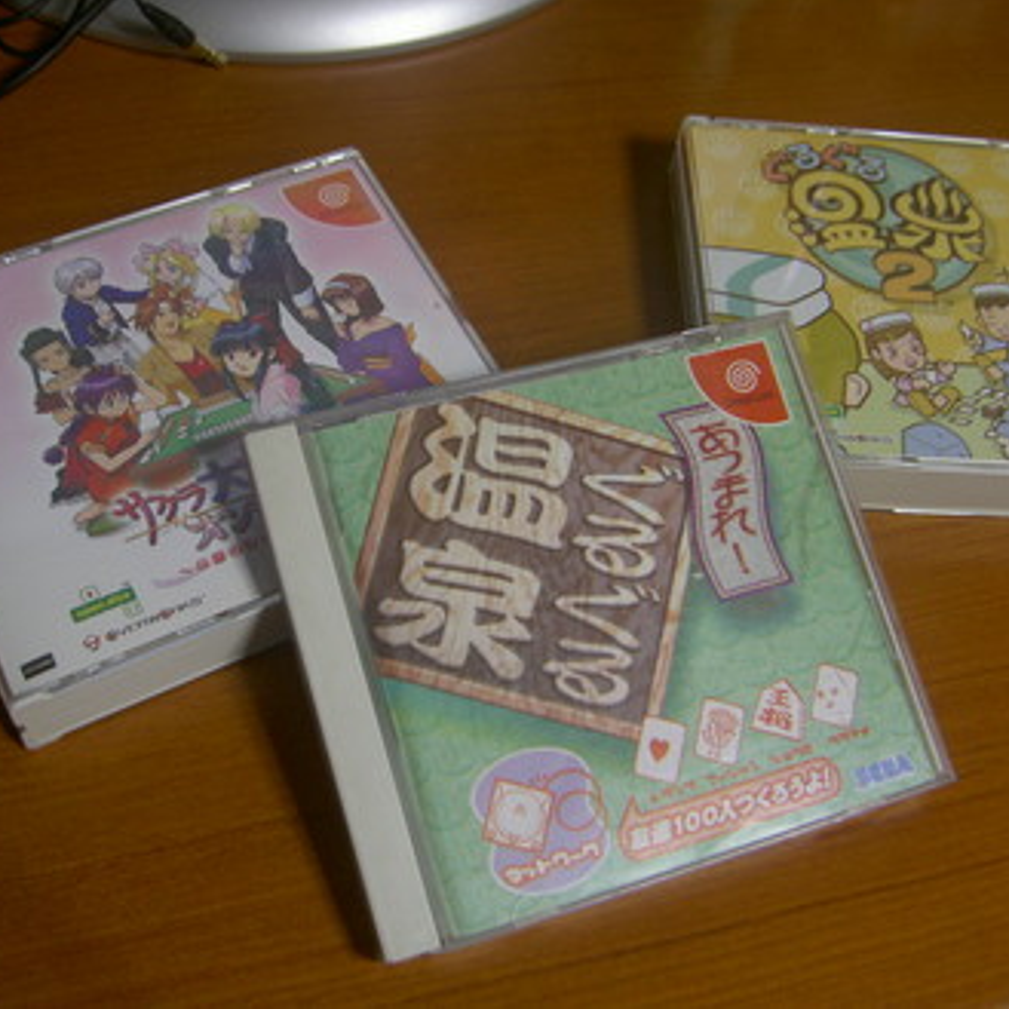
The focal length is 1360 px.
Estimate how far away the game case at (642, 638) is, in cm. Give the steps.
Endpoints: (311, 699), (870, 546)
Physical size ≈ 14.1 cm
Apparent size = √((870 − 311)² + (699 − 546)²) = 580 px
Distance = focal length × physical size ÷ apparent size = 1360 × 14.1 ÷ 580 = 33.1 cm
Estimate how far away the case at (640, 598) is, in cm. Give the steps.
Endpoints: (309, 698), (867, 539)
Physical size ≈ 14.1 cm
Apparent size = √((867 − 309)² + (698 − 539)²) = 580 px
Distance = focal length × physical size ÷ apparent size = 1360 × 14.1 ÷ 580 = 33.1 cm
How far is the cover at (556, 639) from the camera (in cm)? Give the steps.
Endpoints: (310, 704), (867, 546)
Physical size ≈ 14.1 cm
Apparent size = √((867 − 310)² + (704 − 546)²) = 579 px
Distance = focal length × physical size ÷ apparent size = 1360 × 14.1 ÷ 579 = 33.1 cm
